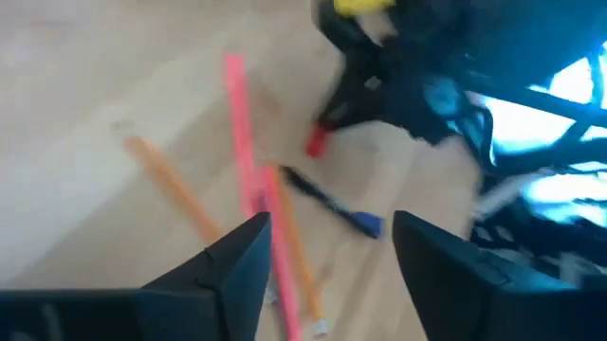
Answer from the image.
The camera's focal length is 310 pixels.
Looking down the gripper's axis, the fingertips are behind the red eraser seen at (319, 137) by 232 millimeters.
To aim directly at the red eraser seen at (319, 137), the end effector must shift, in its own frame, down.
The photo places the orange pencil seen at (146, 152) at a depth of 224 millimeters.
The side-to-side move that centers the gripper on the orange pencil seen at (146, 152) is 128 millimeters to the left.
